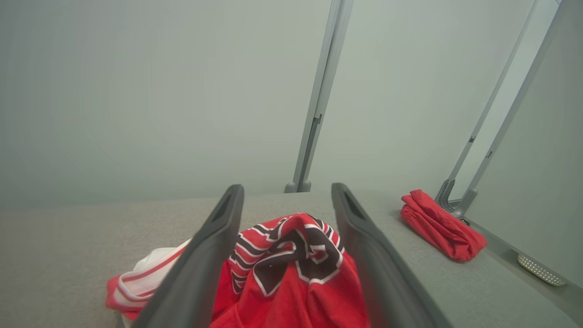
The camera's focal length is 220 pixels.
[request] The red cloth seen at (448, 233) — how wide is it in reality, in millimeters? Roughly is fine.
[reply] 69 mm
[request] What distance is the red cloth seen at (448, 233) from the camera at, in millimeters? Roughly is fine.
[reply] 402 mm
